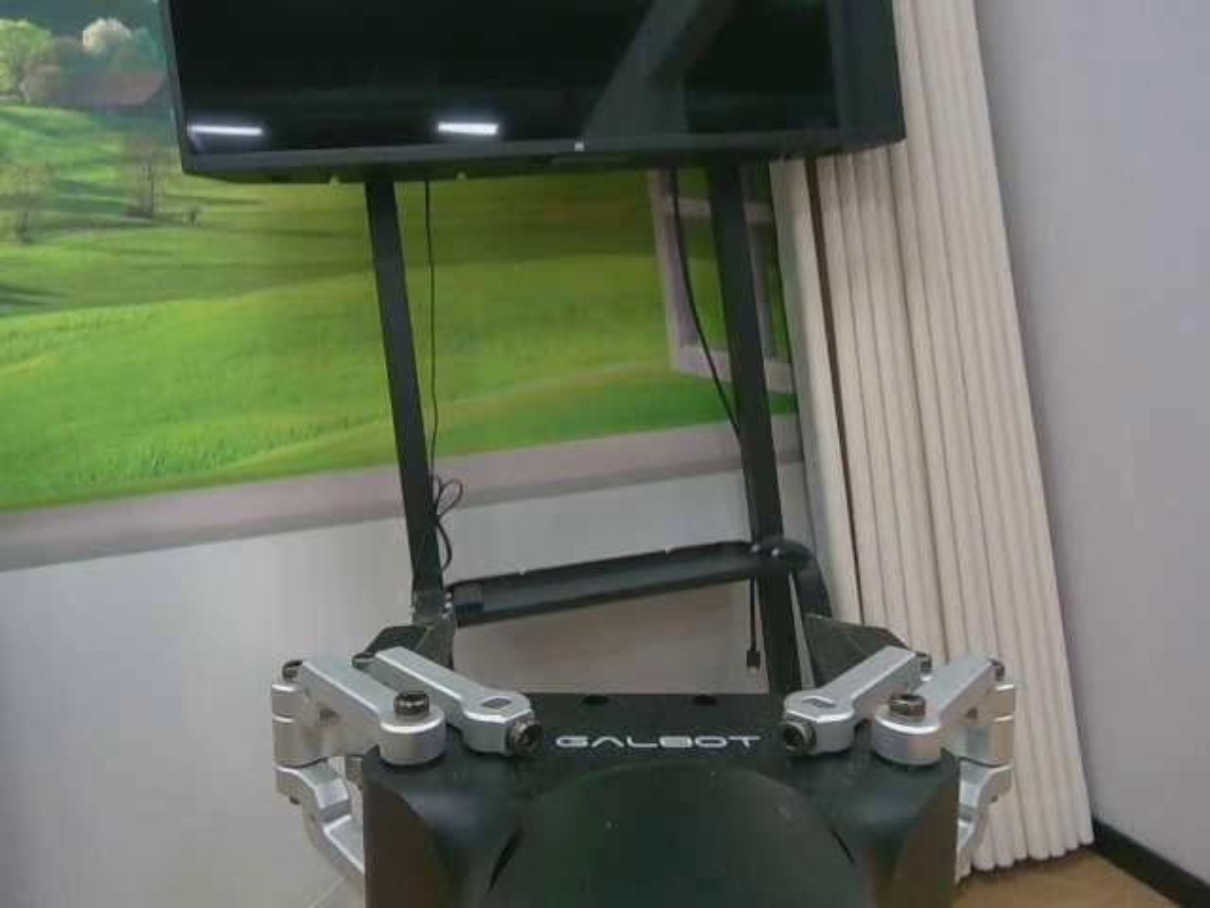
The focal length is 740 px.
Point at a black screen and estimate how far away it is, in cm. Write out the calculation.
Location: (513, 76)
Edges: (174, 90), (900, 90)
Size in pixels = 900 - 174 = 726 px
Physical size ~ 94.9 cm
Depth = focal length * physical size / size in pixels = 740 * 94.9 / 726 = 96.7 cm
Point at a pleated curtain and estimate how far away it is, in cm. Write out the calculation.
Location: (927, 417)
Edges: (814, 453), (1033, 421)
Size in pixels = sqrt((1033 - 814)**2 + (453 - 421)**2) = 221 px
Physical size ~ 36.3 cm
Depth = focal length * physical size / size in pixels = 740 * 36.3 / 221 = 121.5 cm
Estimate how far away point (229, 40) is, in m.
0.866
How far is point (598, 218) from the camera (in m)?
1.207
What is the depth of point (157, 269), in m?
1.102
